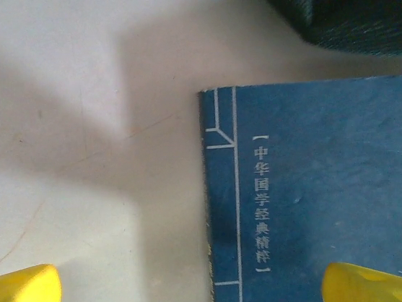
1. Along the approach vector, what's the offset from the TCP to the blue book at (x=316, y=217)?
1.4 centimeters
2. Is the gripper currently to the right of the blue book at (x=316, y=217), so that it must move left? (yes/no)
no
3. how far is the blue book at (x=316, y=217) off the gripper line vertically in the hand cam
up by 1.5 centimeters
